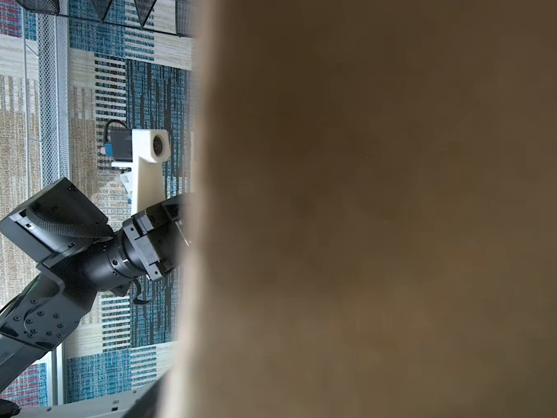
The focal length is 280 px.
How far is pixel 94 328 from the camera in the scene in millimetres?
729

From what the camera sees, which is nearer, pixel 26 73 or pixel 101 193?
pixel 26 73

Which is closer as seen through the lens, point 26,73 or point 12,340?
point 12,340

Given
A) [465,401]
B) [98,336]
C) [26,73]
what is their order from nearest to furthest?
[465,401] < [26,73] < [98,336]

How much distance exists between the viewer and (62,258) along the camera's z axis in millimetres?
309

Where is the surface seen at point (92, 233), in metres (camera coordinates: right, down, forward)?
(-0.196, 0.024, 0.310)

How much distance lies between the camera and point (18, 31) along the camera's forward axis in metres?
0.62

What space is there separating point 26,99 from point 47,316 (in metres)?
0.46

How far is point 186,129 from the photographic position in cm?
74.0

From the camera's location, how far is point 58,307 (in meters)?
0.31

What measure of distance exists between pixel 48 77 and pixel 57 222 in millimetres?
508

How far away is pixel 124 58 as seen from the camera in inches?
26.86

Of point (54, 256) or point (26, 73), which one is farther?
point (26, 73)

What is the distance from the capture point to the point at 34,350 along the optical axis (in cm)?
32.6

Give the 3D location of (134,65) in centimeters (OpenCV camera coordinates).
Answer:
(-34.0, -31.8, 69.1)

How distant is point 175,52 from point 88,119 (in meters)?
0.25

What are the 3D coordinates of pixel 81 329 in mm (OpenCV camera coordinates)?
(-484, 279, 721)

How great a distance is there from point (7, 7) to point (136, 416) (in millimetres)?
859

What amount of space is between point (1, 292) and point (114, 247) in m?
0.56

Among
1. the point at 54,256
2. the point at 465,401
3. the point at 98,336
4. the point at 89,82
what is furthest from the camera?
the point at 98,336

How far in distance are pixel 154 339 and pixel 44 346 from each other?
1.625 feet

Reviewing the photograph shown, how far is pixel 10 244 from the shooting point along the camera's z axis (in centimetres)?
65.0

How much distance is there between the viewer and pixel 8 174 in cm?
63.7
